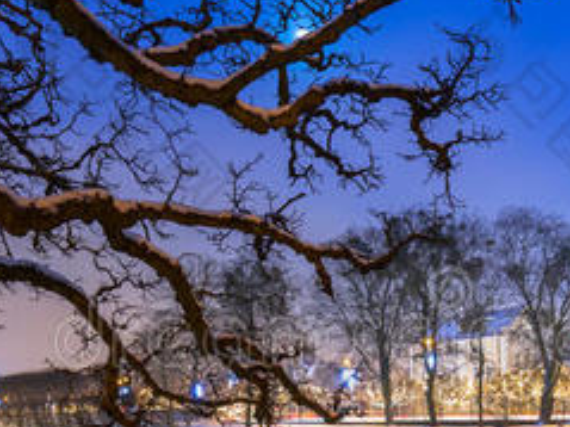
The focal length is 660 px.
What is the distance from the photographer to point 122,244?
461 cm

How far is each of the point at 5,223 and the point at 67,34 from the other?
1.23m

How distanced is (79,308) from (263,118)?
179 centimetres

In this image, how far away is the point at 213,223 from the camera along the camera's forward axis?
187 inches

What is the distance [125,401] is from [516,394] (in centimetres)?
4362

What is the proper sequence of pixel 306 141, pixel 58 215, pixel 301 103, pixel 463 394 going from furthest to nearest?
pixel 463 394
pixel 306 141
pixel 301 103
pixel 58 215

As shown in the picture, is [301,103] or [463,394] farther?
[463,394]

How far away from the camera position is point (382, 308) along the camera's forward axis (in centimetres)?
3939

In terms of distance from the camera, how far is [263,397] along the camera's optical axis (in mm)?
5238

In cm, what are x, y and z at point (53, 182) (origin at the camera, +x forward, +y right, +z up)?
(607, -200, 23)

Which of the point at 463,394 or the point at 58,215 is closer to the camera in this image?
the point at 58,215

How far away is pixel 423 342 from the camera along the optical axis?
37411 millimetres

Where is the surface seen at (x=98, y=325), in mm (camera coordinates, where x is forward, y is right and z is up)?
(4786, -1318, -818)

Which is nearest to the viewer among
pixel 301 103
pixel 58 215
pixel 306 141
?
pixel 58 215

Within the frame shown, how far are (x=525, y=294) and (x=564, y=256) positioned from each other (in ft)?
9.42

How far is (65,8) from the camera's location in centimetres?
403

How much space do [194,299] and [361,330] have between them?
119ft

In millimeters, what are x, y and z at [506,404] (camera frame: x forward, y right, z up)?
(41500, 14679, -12567)

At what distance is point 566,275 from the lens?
3406 centimetres

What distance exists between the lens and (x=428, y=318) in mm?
37728

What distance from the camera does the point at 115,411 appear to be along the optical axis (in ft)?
16.0

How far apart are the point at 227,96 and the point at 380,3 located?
4.32 feet
